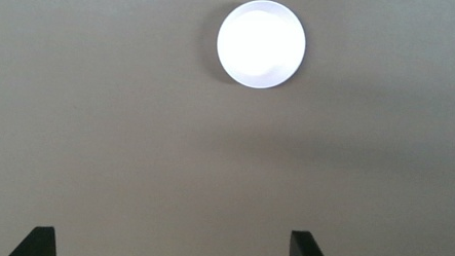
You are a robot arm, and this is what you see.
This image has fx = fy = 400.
Which way to the bowl at pixel x=261, y=44 from the tool tip, left or right? Answer in a sentence. That's right.
In the wrist camera image, does the gripper need to move up or down to point straight at the bowl at pixel x=261, y=44? Answer in a sentence. Go up to aim at the bowl at pixel x=261, y=44.
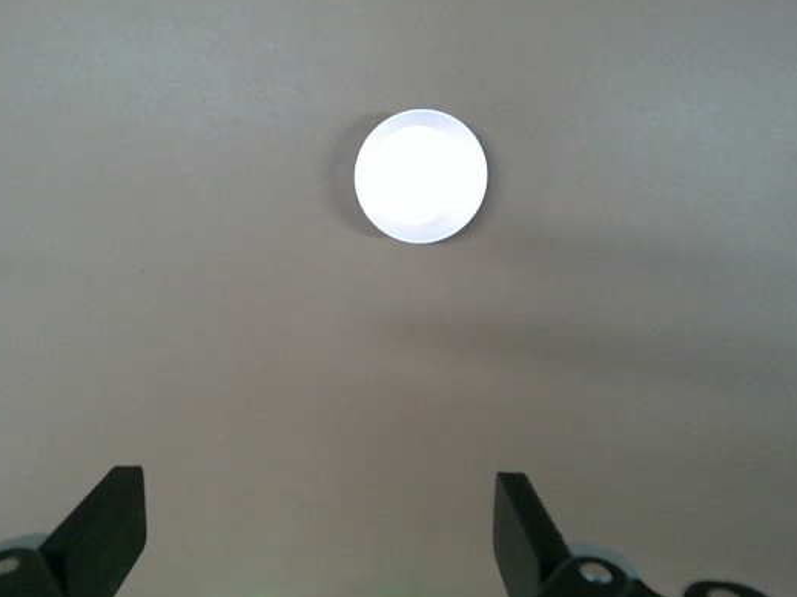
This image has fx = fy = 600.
Which way to the pink bowl at pixel x=423, y=177 from the tool tip, left or right? Answer in a sentence. That's right.
In the wrist camera image, does the gripper need to move up or down to point straight at the pink bowl at pixel x=423, y=177? Answer in a sentence. Go up to aim at the pink bowl at pixel x=423, y=177.
